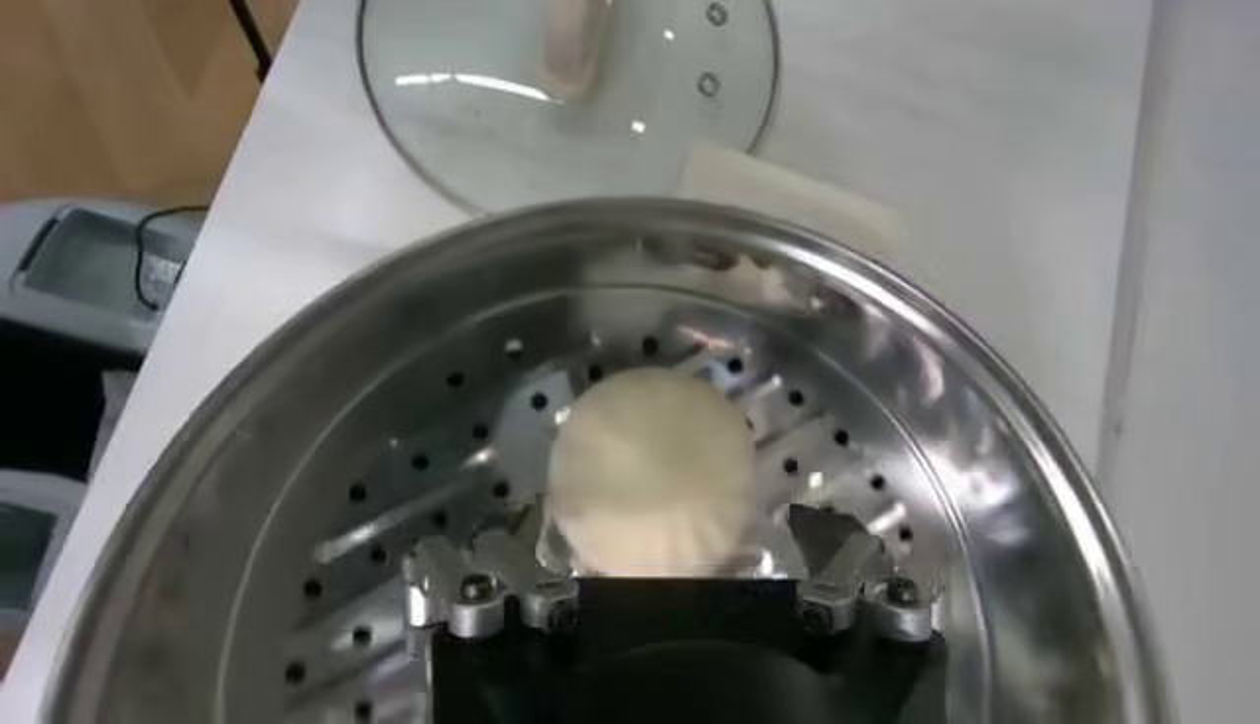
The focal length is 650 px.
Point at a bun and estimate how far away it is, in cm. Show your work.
Position in the image: (650, 473)
Edges: (550, 468), (756, 477)
Span in the image = sqrt((756 - 550)**2 + (477 - 468)**2) = 206 px
Actual span ~ 7.0 cm
Distance from the camera = focal length * actual span / span in the image = 650 * 7.0 / 206 = 22.1 cm
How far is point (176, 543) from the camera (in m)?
0.173
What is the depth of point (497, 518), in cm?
23.8
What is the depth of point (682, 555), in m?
0.209
